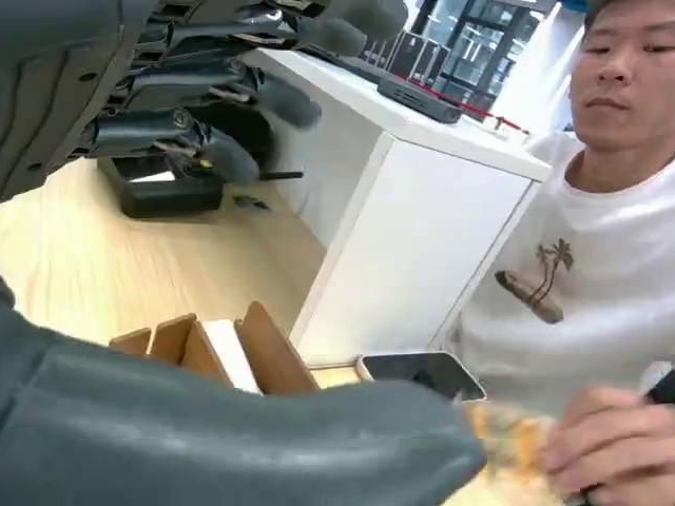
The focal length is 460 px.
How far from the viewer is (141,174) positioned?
1.868ft

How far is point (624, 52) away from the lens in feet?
1.567

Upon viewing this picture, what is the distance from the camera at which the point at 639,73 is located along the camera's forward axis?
47.9 cm

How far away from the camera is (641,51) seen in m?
0.475

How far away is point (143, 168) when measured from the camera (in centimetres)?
58.5
